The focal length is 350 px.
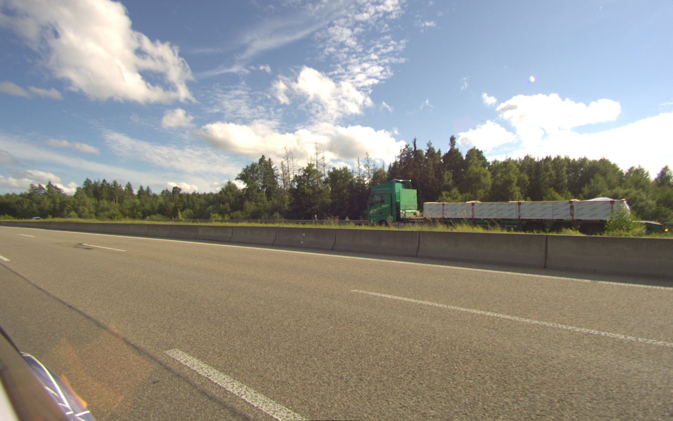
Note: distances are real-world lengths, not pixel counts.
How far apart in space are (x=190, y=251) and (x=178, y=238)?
8063 millimetres

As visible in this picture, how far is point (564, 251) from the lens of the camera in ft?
27.9

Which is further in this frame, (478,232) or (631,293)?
(478,232)

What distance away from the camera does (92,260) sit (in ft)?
37.8

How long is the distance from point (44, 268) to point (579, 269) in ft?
46.1

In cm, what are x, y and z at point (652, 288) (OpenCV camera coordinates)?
(571, 137, 621)

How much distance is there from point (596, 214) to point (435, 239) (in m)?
11.7

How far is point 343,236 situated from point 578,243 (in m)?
7.26

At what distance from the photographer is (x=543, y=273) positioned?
26.4 feet

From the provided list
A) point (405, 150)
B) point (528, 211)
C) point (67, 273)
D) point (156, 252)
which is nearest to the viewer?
point (67, 273)

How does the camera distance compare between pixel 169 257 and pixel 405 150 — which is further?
pixel 405 150

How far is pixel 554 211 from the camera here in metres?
18.4

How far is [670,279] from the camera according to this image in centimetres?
703

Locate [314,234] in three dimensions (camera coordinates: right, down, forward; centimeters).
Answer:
(-69, 99, 1412)

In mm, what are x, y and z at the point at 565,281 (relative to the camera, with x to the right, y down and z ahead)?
(4720, 1422, 7060)

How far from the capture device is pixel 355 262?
1031cm

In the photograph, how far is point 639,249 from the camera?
25.0 ft

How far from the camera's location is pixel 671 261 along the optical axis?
7274mm

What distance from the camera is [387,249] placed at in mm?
11718

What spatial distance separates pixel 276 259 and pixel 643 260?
920cm

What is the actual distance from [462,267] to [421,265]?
1.02m

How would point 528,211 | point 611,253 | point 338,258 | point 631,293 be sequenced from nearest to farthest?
point 631,293
point 611,253
point 338,258
point 528,211

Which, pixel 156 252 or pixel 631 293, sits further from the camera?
pixel 156 252
